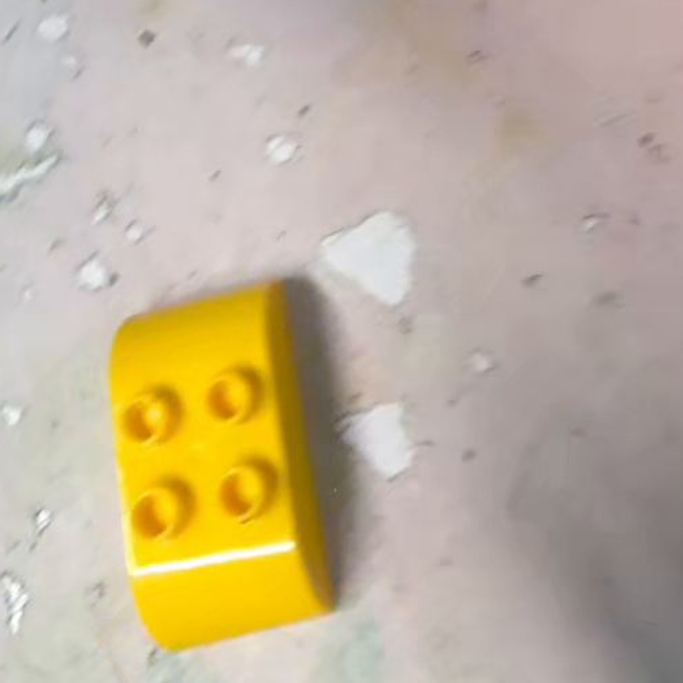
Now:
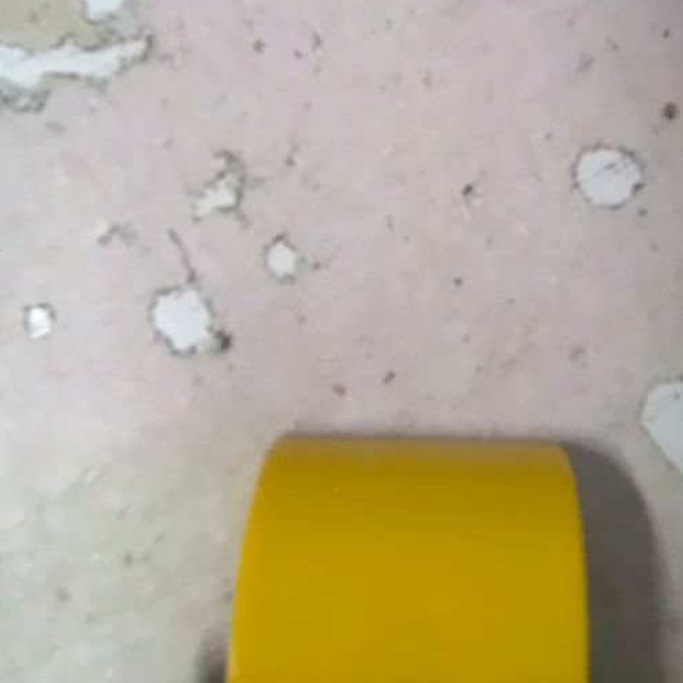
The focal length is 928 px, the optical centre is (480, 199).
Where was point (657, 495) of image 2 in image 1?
[335, 291]
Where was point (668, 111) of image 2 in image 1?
[304, 109]
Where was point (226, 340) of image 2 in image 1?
[114, 278]
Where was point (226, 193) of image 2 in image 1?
[104, 210]
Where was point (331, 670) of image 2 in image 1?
[154, 371]
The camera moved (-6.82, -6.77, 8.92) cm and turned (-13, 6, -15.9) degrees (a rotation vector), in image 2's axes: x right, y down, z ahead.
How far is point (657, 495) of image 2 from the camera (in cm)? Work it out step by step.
Same point in image 1: (335, 291)
Lens distortion: small, but non-square pixels can throw off triangulation
Depth ≈ 10.2 cm
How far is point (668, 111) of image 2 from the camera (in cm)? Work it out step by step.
Same point in image 1: (304, 109)
Lens distortion: small
With the camera's turn undone = (304, 109) rotated by (13, -6, 15.9) degrees = (254, -179)
Parallax in x = 254 - 668 = -414 px
Pixels from centre = 254 - 480 = -226 px
Depth = (focal length × move right - pixels from centre × move ahead) / parallax = (928 × (-6.82) - (-226) × 8.92) / (-414) = (-6328.96 - (-2015.92)) / (-414) = -4313.04 / (-414) = 10.4 cm
